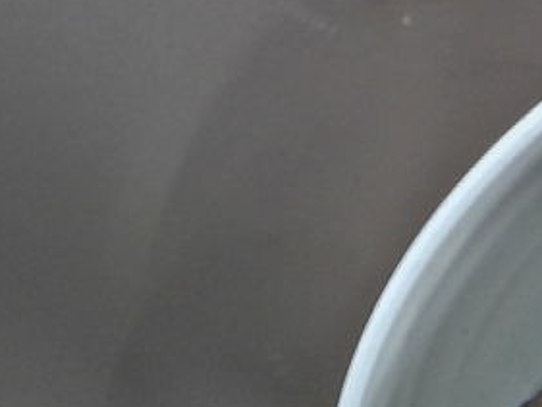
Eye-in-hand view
depth from camera for the surface at (x=303, y=218)
Use inches. A rough figure will do.
Answer: 6
From the camera's point of view, is the surface at (x=143, y=375) more than 4 in away? (Y/N)
Answer: Y
Roughly how far is the surface at (x=56, y=309) from the surface at (x=292, y=101) in the actual scene? Use inches. A rough figure will do.
Answer: 2
